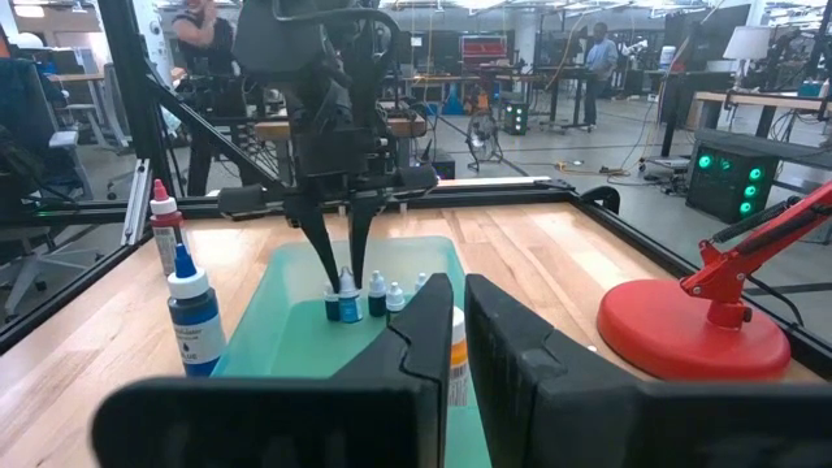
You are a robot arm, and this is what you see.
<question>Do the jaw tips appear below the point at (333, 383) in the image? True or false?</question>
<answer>false</answer>
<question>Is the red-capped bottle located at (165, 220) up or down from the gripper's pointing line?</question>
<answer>down</answer>
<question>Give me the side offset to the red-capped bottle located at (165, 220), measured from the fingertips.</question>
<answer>23.7 cm left</answer>
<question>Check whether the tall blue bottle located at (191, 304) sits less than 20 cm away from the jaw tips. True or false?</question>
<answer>false</answer>
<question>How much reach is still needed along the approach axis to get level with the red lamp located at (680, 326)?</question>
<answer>around 22.3 cm</answer>
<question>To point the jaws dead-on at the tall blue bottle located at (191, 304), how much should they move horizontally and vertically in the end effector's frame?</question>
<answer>16.1 cm left; 8.6 cm down</answer>
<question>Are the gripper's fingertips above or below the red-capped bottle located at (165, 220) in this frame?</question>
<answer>below</answer>
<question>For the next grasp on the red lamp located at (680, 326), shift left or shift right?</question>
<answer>right</answer>
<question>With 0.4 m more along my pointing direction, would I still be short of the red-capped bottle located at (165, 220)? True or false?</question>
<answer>false</answer>
